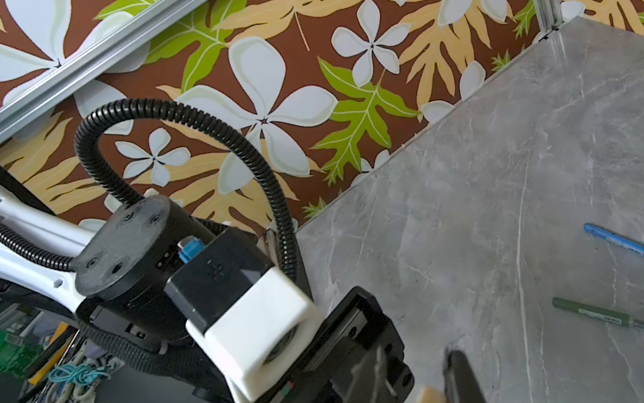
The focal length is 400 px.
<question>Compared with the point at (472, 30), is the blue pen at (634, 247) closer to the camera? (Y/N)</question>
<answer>Y</answer>
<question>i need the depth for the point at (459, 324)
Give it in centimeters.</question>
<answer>about 49.9 centimeters</answer>
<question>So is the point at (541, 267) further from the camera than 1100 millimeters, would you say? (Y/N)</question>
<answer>N</answer>
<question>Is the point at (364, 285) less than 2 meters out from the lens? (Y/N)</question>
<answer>Y</answer>
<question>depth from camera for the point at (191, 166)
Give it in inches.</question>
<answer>about 29.2 inches</answer>
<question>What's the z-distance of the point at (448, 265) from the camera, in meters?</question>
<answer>about 0.554 meters</answer>
